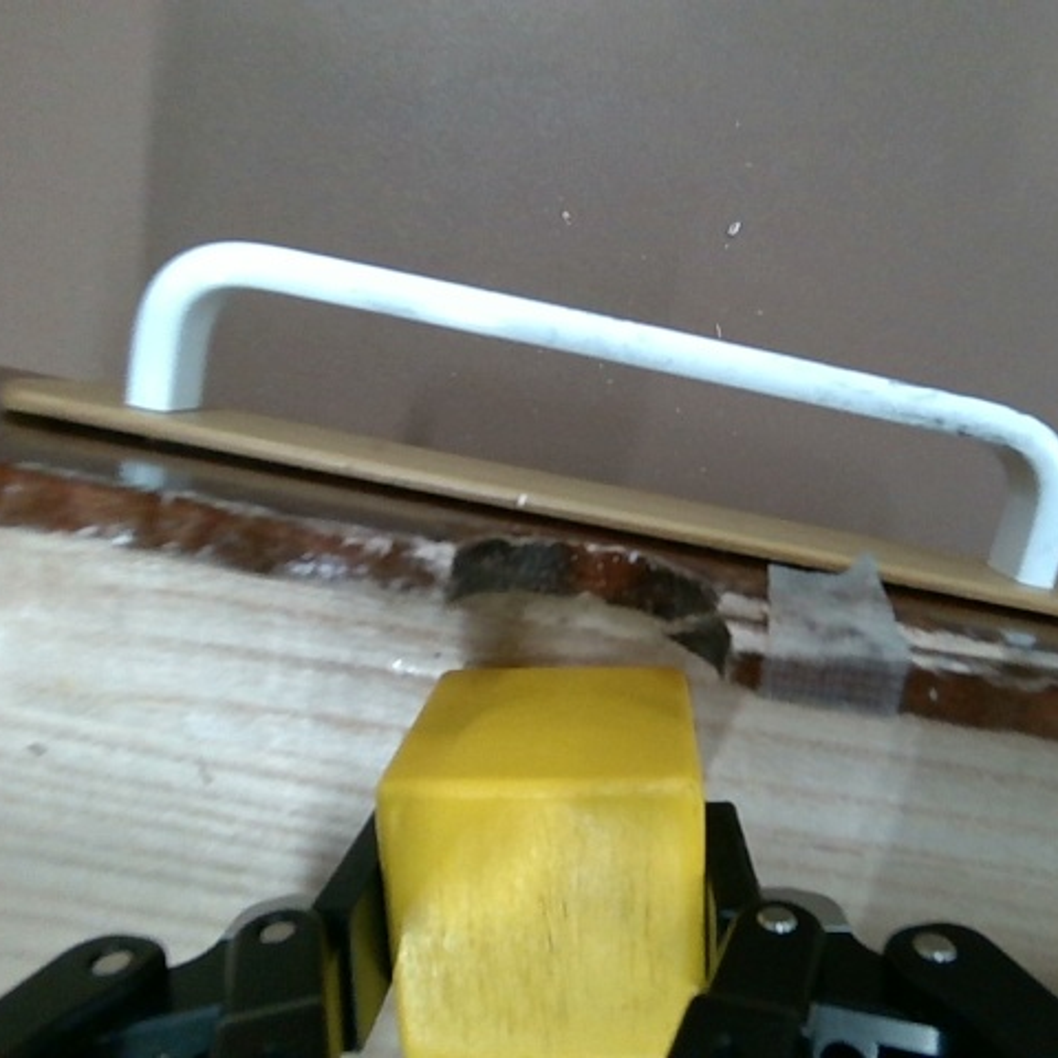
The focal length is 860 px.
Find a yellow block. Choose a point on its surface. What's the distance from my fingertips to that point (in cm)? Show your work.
Where the fingertips would meet: at (553, 843), depth ~ 16.4 cm
Yellow block: at (541, 862), depth ~ 12.9 cm
Ahead = object depth - fingertip depth = 12.9 - 16.4 = -3.5 cm
Right of the fingertips ~ 0.0 cm
Down from the fingertips ~ -1.0 cm
Distance = sqrt(ahead**2 + right**2 + down**2) = sqrt((-3.5)**2 + 0.0**2 + (-1.0)**2) = 3.6 cm
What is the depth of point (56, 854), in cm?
19.5
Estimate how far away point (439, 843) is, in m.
0.13
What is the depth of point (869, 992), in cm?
10.6
